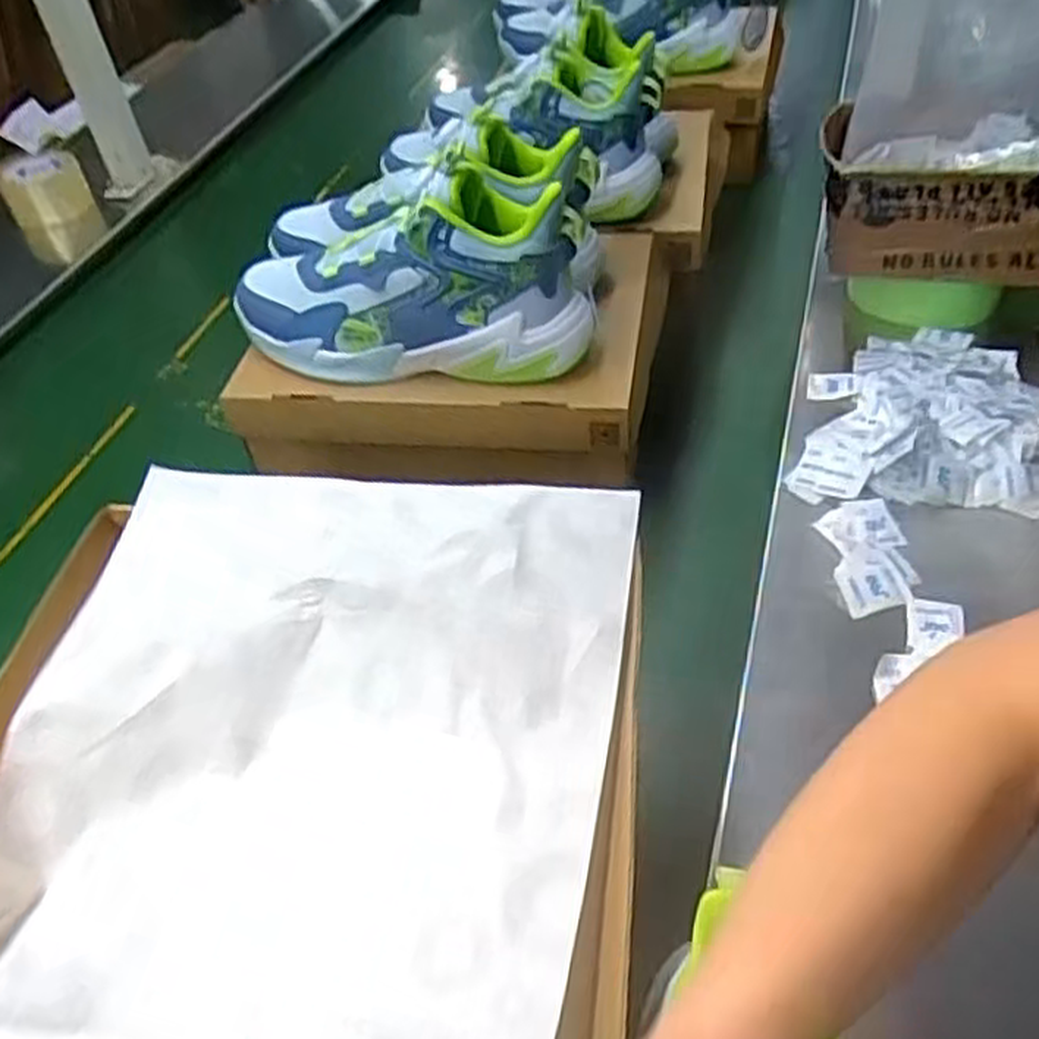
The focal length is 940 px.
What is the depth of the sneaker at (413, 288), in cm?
70.1
